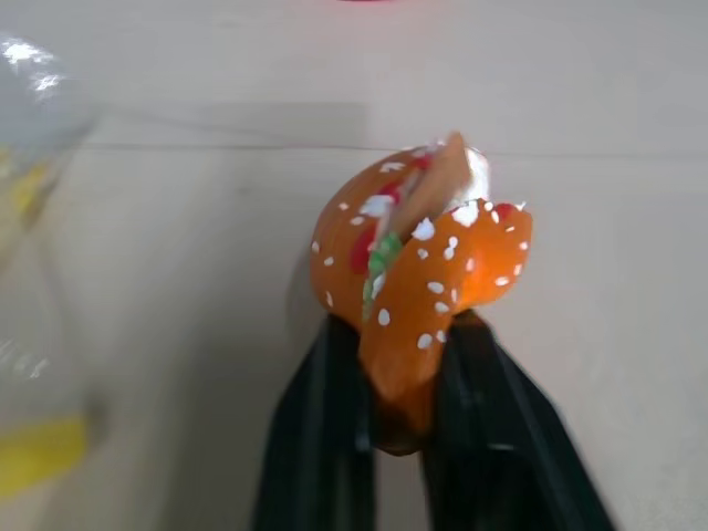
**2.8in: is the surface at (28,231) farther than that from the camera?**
yep

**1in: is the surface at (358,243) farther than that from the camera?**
yep

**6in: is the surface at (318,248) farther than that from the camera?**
nope

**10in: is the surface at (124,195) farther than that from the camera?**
nope

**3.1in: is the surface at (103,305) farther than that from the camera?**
yep

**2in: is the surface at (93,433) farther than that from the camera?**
yep

